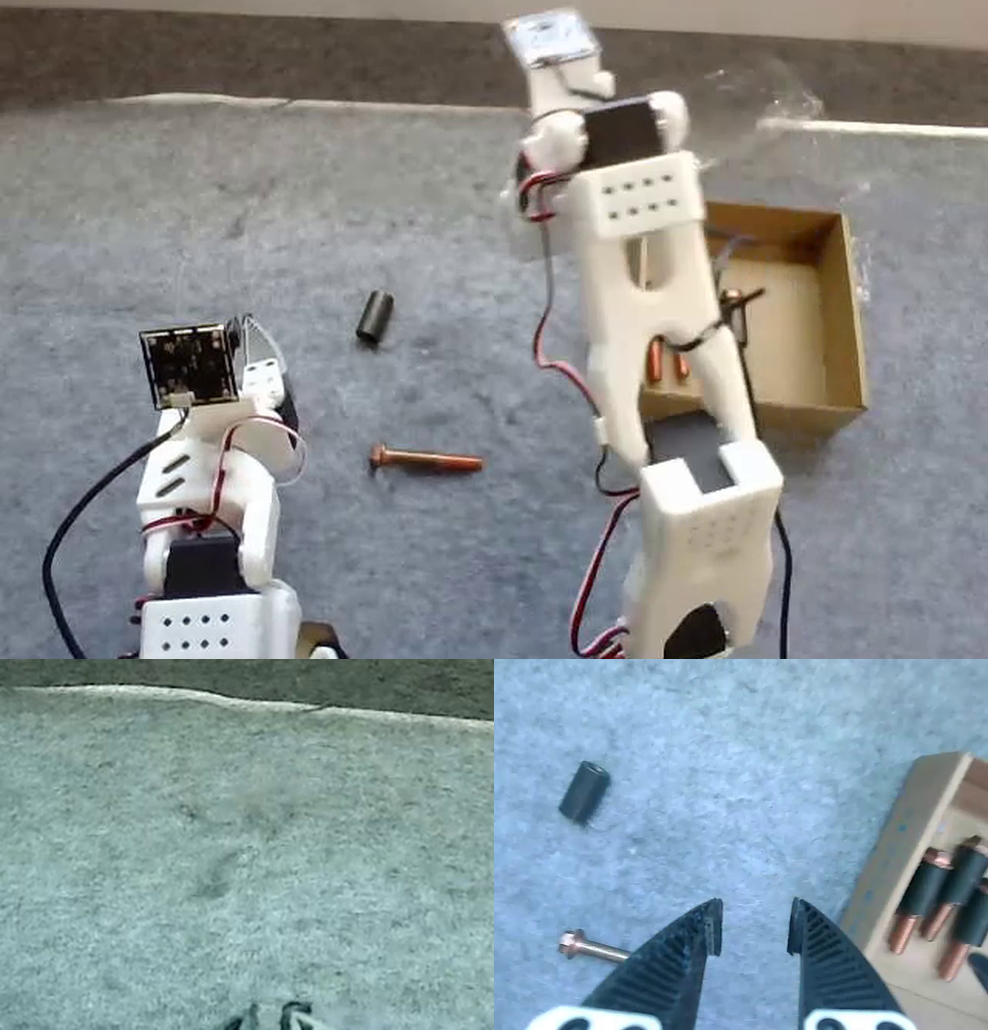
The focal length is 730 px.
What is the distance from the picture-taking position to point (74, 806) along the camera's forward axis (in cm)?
31.2

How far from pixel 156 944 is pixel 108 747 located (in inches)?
4.87

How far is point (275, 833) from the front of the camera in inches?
11.53

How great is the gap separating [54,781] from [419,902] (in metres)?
0.166

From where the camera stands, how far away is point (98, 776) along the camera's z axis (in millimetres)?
327

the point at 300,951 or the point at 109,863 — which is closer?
the point at 300,951

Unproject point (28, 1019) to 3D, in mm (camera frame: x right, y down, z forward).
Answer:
(-69, 55, 232)

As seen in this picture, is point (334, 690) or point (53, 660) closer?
point (334, 690)

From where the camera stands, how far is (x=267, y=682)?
381mm

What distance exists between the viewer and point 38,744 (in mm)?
348

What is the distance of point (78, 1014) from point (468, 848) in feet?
0.517

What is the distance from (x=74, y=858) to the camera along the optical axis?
288 mm

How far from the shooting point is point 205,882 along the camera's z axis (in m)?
0.274

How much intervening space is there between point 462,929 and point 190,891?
0.324 feet

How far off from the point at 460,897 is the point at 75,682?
229 millimetres

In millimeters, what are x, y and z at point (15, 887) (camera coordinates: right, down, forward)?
(-85, 16, 277)

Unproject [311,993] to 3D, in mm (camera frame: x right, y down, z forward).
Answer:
(21, 48, 233)

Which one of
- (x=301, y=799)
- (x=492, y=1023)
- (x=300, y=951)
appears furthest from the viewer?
(x=301, y=799)

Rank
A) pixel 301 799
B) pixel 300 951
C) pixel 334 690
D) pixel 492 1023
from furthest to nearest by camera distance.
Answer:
1. pixel 334 690
2. pixel 301 799
3. pixel 300 951
4. pixel 492 1023

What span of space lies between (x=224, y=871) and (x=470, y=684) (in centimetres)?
18.0

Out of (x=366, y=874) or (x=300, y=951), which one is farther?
(x=366, y=874)

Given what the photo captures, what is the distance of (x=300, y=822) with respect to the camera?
0.298 meters

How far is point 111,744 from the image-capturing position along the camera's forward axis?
345mm
